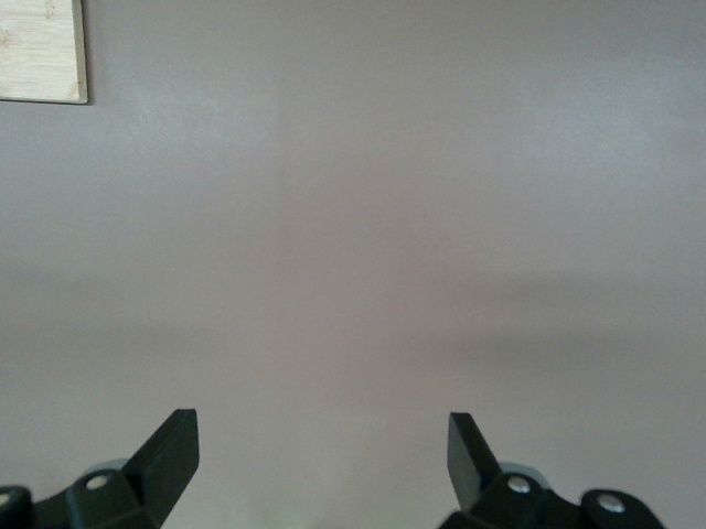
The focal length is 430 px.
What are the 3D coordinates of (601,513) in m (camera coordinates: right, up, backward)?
(0.054, -0.054, -0.093)

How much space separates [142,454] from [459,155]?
0.487 m

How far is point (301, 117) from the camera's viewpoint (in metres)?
0.521

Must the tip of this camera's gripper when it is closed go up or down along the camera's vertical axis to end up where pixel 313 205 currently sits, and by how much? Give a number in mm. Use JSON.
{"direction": "up", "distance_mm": 137}

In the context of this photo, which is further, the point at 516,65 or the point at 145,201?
the point at 145,201

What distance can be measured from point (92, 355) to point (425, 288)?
0.469 meters

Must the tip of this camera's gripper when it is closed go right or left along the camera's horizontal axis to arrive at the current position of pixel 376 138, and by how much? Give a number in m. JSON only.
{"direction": "right", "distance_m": 0.037}

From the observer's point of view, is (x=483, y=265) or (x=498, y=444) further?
(x=498, y=444)

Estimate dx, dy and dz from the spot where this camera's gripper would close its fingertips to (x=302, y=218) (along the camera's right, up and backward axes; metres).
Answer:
(-0.057, 0.120, -0.383)

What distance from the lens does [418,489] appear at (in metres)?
0.624

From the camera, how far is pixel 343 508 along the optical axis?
63.3cm

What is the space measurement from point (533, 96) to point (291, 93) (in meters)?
0.292

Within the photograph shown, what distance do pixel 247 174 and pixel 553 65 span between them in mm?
392

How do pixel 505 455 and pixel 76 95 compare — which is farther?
pixel 505 455

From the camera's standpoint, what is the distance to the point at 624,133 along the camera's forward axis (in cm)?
51.8

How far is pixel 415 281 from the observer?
560 millimetres

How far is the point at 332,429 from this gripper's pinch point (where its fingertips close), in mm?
476

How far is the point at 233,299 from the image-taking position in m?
0.570

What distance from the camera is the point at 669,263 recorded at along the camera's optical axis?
1.803 feet

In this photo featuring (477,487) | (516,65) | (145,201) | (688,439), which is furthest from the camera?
(688,439)

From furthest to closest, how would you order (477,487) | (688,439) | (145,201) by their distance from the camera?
(688,439), (145,201), (477,487)

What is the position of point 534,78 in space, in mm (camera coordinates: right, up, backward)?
(214, 225, -507)

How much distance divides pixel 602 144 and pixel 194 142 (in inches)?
19.87

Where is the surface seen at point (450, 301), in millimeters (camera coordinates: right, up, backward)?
(125, -47, -565)

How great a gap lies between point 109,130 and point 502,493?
590mm

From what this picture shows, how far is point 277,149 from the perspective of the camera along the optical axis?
0.529 metres

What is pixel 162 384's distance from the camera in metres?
0.597
